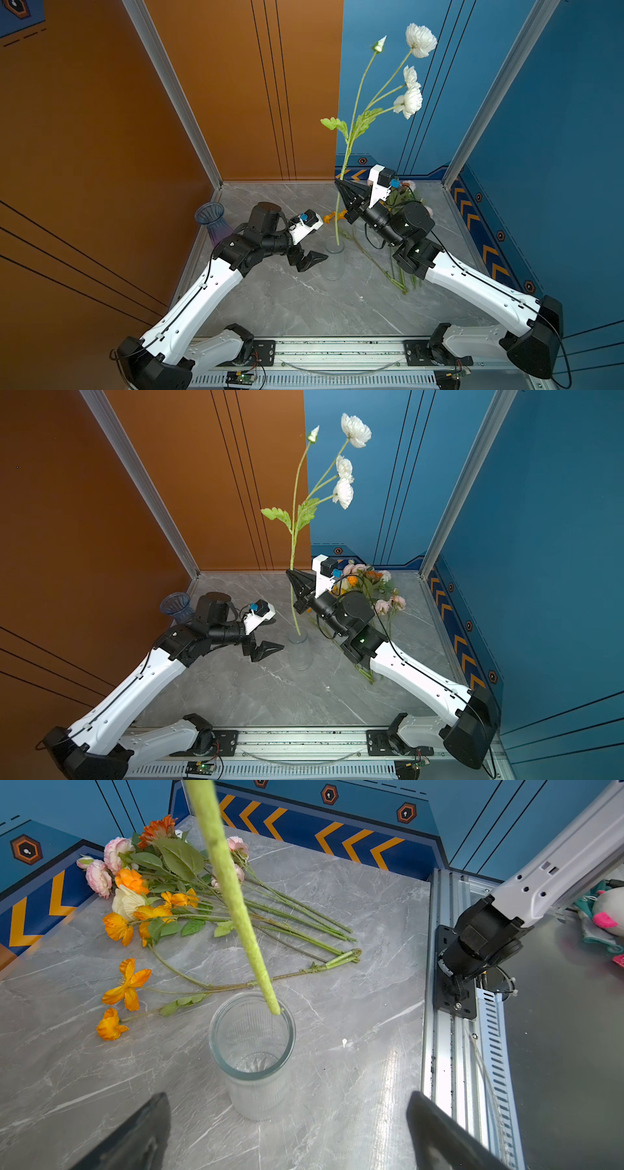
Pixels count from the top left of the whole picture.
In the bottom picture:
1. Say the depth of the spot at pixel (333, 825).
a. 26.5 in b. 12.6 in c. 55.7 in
a. 26.5 in
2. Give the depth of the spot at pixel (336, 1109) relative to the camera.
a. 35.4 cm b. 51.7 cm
a. 35.4 cm
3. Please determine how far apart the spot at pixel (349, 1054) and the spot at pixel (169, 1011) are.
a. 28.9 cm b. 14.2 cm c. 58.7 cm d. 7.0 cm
a. 28.9 cm
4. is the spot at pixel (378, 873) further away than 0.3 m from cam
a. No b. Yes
b. Yes
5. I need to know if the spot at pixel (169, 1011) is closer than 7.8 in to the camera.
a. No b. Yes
a. No
